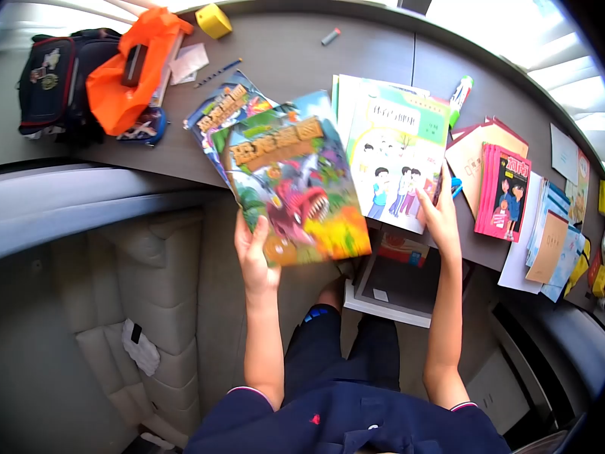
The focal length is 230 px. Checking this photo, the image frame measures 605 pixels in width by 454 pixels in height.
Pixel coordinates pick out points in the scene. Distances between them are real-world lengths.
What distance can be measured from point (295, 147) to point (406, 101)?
25.5 cm

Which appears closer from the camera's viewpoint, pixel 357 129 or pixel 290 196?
pixel 290 196

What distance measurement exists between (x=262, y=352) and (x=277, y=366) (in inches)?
2.03

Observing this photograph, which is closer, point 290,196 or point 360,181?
point 290,196

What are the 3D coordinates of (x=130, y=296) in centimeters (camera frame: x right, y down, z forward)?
(-122.3, 50.0, 128.4)

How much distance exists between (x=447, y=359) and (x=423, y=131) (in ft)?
1.369

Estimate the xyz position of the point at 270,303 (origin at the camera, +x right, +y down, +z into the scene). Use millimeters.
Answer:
(-53, 129, 378)

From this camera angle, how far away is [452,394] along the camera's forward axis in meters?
0.244

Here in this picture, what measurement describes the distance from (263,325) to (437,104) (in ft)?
1.719

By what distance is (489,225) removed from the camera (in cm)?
37.0

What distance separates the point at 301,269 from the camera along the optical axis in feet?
3.923

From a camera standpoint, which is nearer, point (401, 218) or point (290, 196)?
point (290, 196)

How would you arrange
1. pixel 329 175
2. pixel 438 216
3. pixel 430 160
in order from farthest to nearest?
pixel 430 160 → pixel 438 216 → pixel 329 175

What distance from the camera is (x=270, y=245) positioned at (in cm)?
36.1

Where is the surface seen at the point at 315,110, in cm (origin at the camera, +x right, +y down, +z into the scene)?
(2.0, -14.9, 27.3)

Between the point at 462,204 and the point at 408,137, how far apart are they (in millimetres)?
187

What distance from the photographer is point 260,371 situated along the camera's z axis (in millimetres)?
369

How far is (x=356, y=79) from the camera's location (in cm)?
36.6

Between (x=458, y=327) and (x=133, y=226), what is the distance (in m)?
1.253

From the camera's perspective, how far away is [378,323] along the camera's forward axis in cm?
67.7

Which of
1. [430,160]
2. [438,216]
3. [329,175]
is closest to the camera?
[329,175]

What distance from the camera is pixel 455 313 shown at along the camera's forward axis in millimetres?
324

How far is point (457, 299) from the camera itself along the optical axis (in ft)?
1.070
